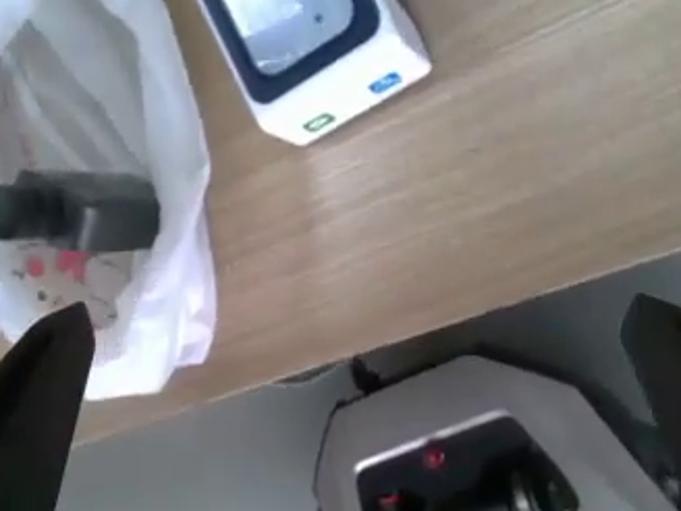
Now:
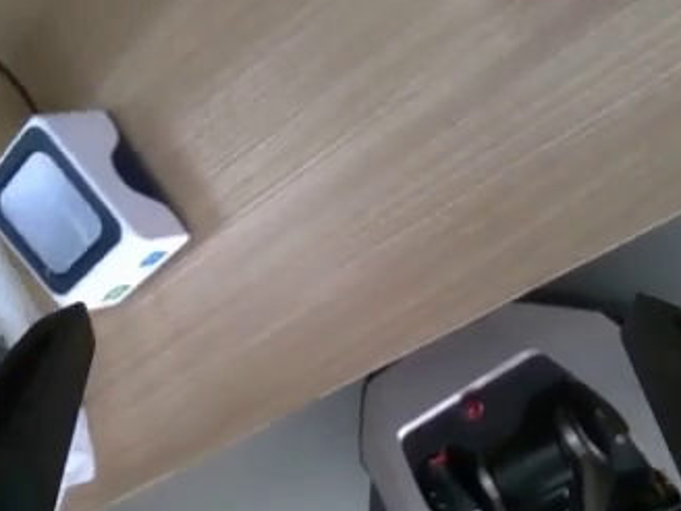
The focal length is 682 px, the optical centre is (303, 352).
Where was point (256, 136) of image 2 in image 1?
out of view
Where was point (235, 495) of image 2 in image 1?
[243, 468]
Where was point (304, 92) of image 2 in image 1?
out of view
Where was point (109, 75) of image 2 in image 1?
out of view
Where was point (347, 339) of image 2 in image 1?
[607, 222]
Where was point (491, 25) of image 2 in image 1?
out of view
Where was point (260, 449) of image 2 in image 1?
[283, 423]
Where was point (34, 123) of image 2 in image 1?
out of view
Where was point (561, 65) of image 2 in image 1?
out of view
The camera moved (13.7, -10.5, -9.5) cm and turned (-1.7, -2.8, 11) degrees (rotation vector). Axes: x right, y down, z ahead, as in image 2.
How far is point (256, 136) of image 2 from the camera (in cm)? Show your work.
Match in image 1: out of view, so can't triangulate
Depth by eye ≈ 44.0 cm
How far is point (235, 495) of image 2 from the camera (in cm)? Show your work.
Match in image 1: (243, 468)
Lens distortion: small
Corrected for the turn = (243, 468) rotated by (1.7, 2.8, -11) degrees = (298, 453)
Disparity in x = 298 - 235 = 63 px
Pixels from centre = 298 - 303 = -5 px
Depth = (focal length × move right - pixels from centre × move ahead) / disparity = (682 × 13.7 - (-5) × (-9.5)) / 63 = (9343.4 - 47.5) / 63 = 9295.9 / 63 = 147.6 cm
